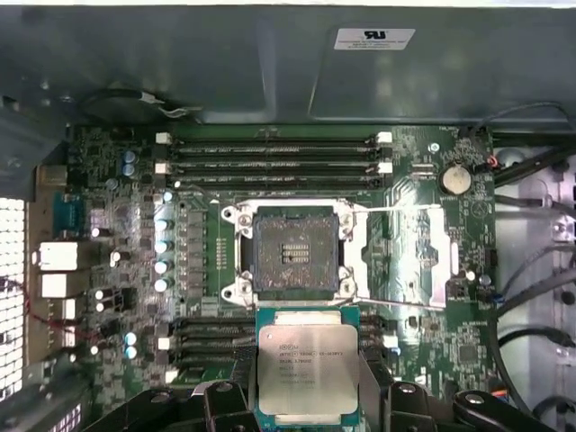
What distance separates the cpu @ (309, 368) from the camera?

about 0.151 m

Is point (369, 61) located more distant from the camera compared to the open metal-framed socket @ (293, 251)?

no

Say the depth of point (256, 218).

about 0.246 m

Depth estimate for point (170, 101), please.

about 0.218 m

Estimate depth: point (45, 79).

about 0.177 m

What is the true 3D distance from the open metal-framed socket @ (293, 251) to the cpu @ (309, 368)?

about 0.105 m

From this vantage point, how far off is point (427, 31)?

about 0.137 m

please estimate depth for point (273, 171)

about 0.250 m

